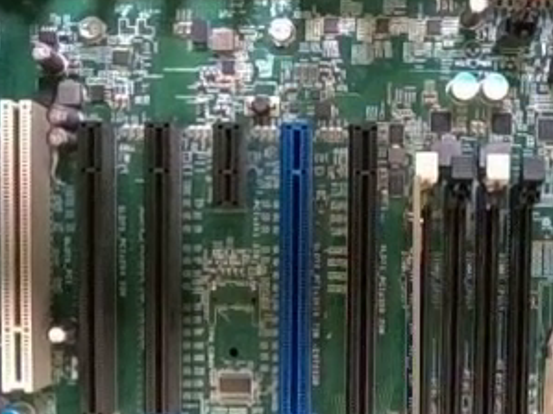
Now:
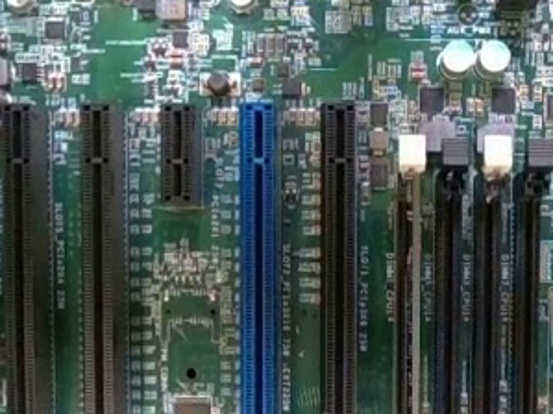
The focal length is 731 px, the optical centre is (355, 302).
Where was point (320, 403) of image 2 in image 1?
[345, 378]
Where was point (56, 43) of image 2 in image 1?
[121, 69]
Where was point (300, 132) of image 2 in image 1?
[329, 147]
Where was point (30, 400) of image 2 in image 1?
[99, 373]
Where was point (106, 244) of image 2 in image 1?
[165, 242]
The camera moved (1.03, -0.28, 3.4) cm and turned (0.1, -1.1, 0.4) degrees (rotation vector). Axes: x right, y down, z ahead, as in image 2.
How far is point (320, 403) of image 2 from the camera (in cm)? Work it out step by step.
Same point in image 1: (345, 378)
Lens distortion: small
Corrected for the turn = (345, 378) rotated by (-0.1, 1.1, -0.4) degrees = (360, 379)
Disparity in x = 360 - 320 = 40 px
Pixels from centre = 360 - 355 = 5 px
Depth = (focal length * move right - pixels from centre * move ahead) / disparity = (731 * 1.03 - 5 * 3.4) / 40 = (752.93 - 17) / 40 = 735.93 / 40 = 18.4 cm
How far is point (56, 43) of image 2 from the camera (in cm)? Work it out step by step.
Same point in image 1: (121, 69)
Lens distortion: small
Corrected for the turn = (121, 69) rotated by (-0.1, 1.1, -0.4) degrees = (135, 73)
Disparity in x = 135 - 56 = 79 px
Pixels from centre = 135 - 355 = -220 px
Depth = (focal length * move right - pixels from centre * move ahead) / disparity = (731 * 1.03 - (-220) * 3.4) / 79 = (752.93 - (-748)) / 79 = 1500.93 / 79 = 19.0 cm
